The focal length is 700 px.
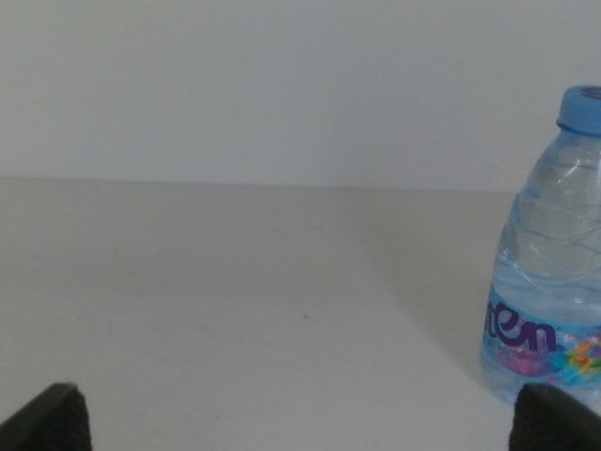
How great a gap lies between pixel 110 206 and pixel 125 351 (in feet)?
0.697

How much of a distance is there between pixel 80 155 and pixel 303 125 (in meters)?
0.209

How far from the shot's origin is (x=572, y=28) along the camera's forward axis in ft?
1.889

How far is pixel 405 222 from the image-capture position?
1.916ft

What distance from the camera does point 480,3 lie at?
57.0 cm

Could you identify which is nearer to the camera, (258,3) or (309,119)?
(258,3)

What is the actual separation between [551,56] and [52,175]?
0.451m

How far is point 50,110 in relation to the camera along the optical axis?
630 millimetres

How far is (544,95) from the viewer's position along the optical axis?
601 mm

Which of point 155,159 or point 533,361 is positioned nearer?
point 533,361

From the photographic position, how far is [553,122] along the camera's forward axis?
611mm

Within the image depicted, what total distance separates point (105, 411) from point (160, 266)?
0.516 ft

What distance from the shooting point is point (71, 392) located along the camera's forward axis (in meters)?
0.109

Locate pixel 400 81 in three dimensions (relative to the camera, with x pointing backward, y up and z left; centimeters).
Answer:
(-60.2, 12.0, -8.4)

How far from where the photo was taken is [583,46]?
22.87 inches

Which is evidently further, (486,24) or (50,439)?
(486,24)

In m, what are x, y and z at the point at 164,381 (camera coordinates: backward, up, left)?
(-0.396, -0.089, 0.077)

